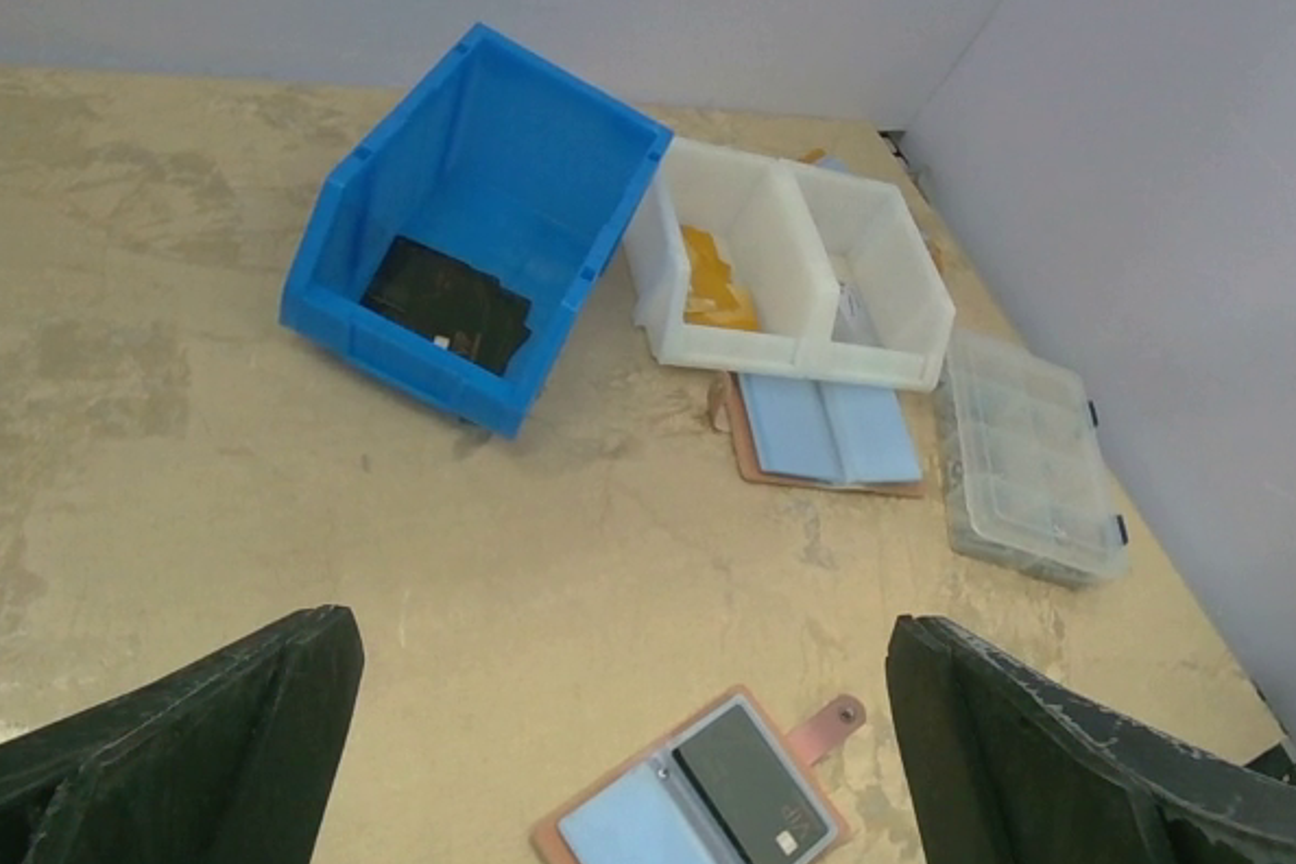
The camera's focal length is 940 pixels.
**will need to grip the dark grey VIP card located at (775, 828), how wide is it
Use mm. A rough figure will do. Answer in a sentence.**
Measured across, the dark grey VIP card located at (775, 828) comes to 50 mm.

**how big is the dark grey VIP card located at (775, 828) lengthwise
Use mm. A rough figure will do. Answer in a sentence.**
The span of the dark grey VIP card located at (775, 828) along its longest direction is 85 mm.

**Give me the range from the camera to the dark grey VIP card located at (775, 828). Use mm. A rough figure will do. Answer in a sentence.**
In camera coordinates, the dark grey VIP card located at (775, 828) has a depth of 507 mm.

